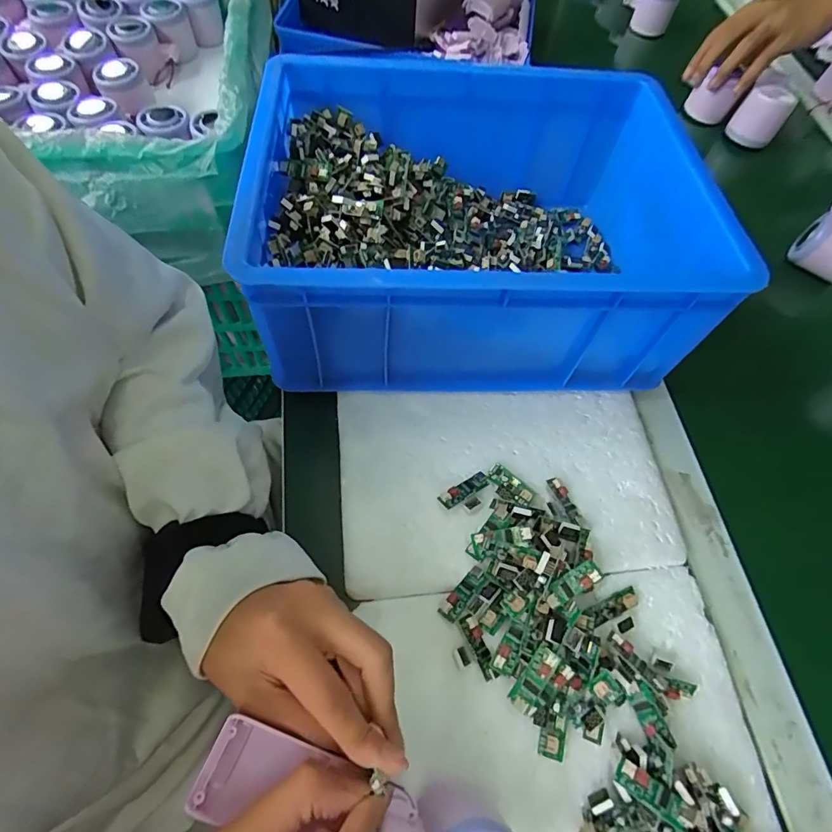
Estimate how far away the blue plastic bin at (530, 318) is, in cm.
39.0
